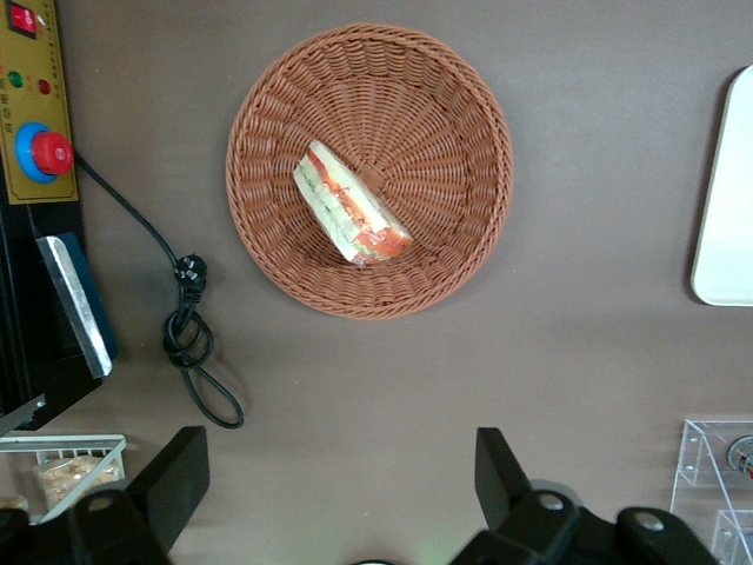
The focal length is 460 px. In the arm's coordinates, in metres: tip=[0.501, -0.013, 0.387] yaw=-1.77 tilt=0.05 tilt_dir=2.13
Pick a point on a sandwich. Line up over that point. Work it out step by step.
Sandwich: pixel (348, 204)
Spot straight below the gripper: (379, 268)
Offset right in the image ≈ -0.025 m
Offset up in the image ≈ 0.075 m
Image right, in the arm's axes = (cos(yaw), sin(yaw)) = (cos(-1.77), sin(-1.77)) = (-0.198, -0.980)
Image up, in the arm's axes = (-sin(yaw), cos(yaw)) = (0.980, -0.198)
Move = offset right · image right + offset up · image up = -0.025 · (-0.198, -0.980) + 0.075 · (0.980, -0.198) = (0.078, 0.010) m
Goal = tip + move = (0.501, -0.013) + (0.078, 0.010) = (0.579, -0.003) m
Distance to move = √(0.078² + 0.010²) = 0.079 m
Already lined up (within 0.02 m)? 0.079 ≥ 0.02, so no
